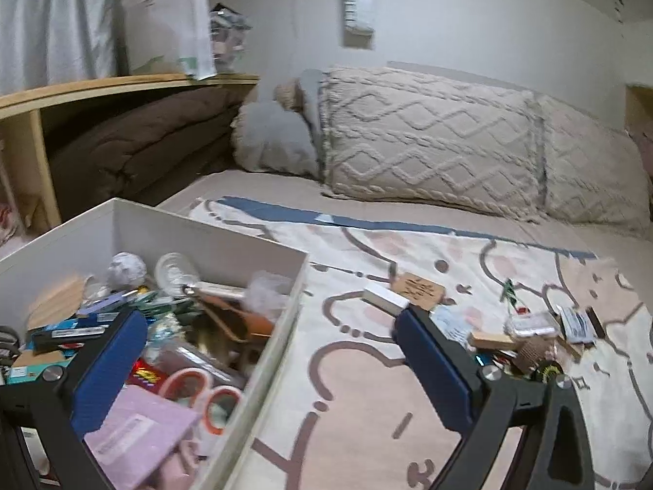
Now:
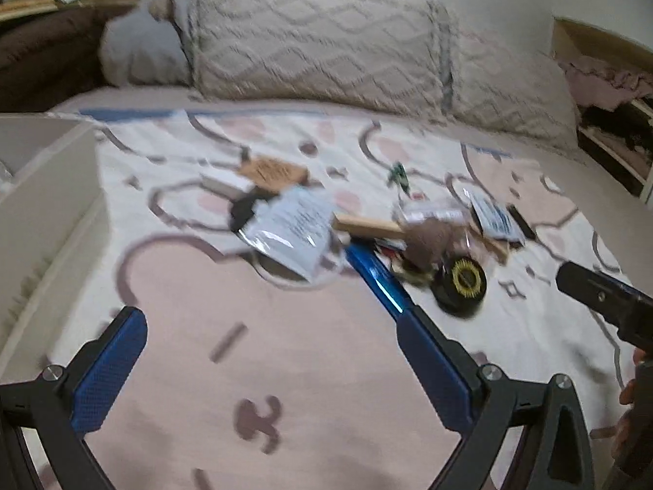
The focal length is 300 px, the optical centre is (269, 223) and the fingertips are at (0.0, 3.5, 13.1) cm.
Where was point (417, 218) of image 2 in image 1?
[523, 334]
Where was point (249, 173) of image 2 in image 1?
[401, 289]
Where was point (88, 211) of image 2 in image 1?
[285, 319]
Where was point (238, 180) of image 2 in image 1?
[394, 297]
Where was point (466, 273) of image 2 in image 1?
[551, 373]
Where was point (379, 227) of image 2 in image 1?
[498, 342]
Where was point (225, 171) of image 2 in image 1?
[379, 285]
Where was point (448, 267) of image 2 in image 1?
[540, 370]
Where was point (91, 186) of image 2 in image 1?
[294, 302]
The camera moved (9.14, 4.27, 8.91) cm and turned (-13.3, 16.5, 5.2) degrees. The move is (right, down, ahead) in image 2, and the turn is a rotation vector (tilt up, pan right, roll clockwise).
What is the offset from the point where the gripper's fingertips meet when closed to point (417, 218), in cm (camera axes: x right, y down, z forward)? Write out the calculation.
Match in image 1: (523, 334)
Lens distortion: too large to triangulate
Estimated depth ≈ 24.6 cm
Right of the camera ≈ 13.3 cm
Down from the camera ≈ -0.5 cm
From the fingertips = (right, down, depth) - fingertips = (13.3, -0.5, 24.6) - (0.0, 3.5, 13.1) = (13.3, -4.0, 11.5) cm
Between the fingers? no
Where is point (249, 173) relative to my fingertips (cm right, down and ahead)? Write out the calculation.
Match in image 1: (401, 289)
Lens distortion: too large to triangulate
Estimated depth ≈ 33.5 cm
Right of the camera = (x - centre x) × depth / focal length = (249 - 269) × 33.5 / 300 = -2.2 cm
Down from the camera = (y - centre y) × depth / focal length = (173 - 223) × 33.5 / 300 = -5.6 cm
From the fingertips = (right, down, depth) - fingertips = (-2.2, -5.6, 33.5) - (0.0, 3.5, 13.1) = (-2.2, -9.1, 20.4) cm
Between the fingers? no
